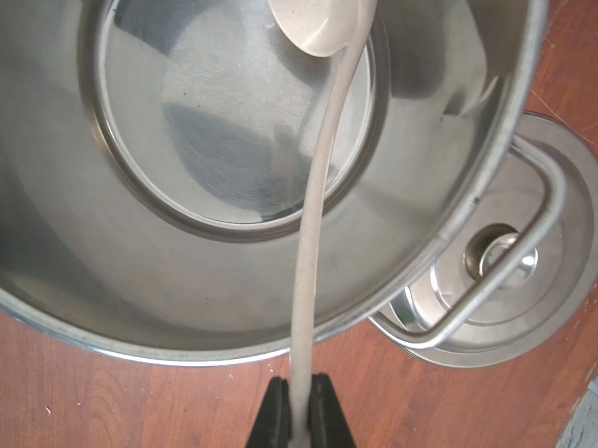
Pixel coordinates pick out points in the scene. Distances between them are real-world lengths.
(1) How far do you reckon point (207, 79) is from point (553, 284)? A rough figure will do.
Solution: Approx. 398 millimeters.
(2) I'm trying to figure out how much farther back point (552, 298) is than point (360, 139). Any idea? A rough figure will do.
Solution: Approx. 53 millimeters.
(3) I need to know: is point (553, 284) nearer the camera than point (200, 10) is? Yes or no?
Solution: No.
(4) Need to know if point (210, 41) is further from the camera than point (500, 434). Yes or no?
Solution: No.
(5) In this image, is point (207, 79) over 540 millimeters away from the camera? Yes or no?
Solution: No.
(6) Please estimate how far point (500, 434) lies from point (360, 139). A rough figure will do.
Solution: Approx. 407 millimeters.
